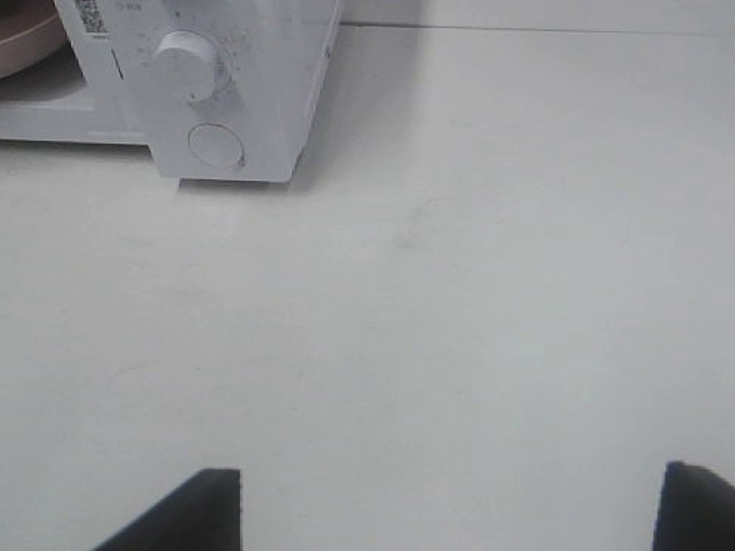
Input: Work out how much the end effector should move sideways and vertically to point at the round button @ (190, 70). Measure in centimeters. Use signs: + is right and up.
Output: [-14.3, 5.7]
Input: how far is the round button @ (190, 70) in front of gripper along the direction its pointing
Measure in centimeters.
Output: 36.0
